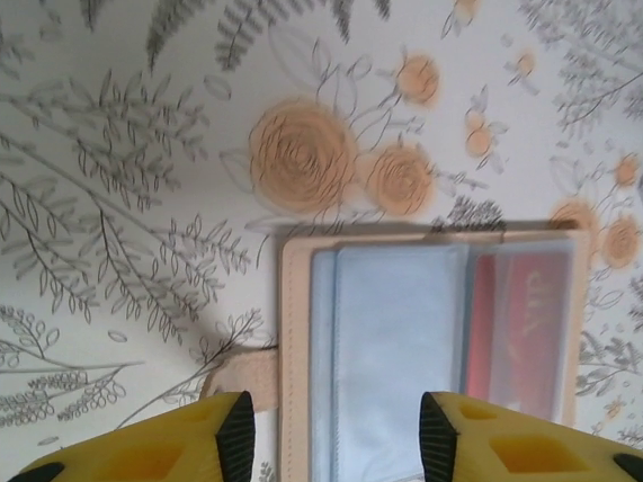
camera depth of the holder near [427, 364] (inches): 7.0
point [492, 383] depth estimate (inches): 7.5
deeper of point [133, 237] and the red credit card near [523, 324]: red credit card near [523, 324]
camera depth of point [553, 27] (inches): 7.8
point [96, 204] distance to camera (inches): 5.1
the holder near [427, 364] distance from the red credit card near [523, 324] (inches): 2.0
